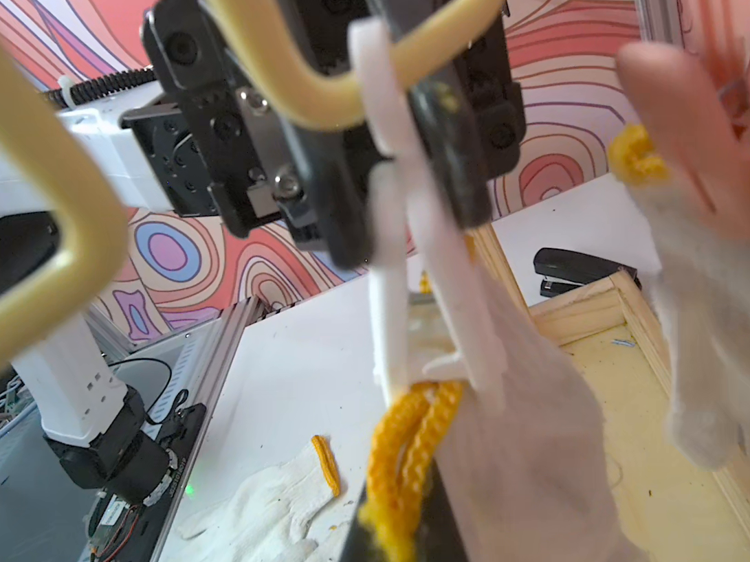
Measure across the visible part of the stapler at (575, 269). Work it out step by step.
True size ~ 8.6 cm
Edge pixels: (536, 274), (622, 264)
Size in the image = sqrt((622 - 536)**2 + (274 - 264)**2) = 87 px
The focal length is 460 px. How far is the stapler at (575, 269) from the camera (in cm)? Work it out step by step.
Distance from the camera = focal length * true size / size in the image = 460 * 8.6 / 87 = 45.5 cm
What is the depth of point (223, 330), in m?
0.786
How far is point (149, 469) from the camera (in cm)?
54.6
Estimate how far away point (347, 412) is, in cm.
52.8
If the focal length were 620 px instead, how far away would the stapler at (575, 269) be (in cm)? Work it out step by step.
Distance from the camera = focal length * true size / size in the image = 620 * 8.6 / 87 = 61.3 cm
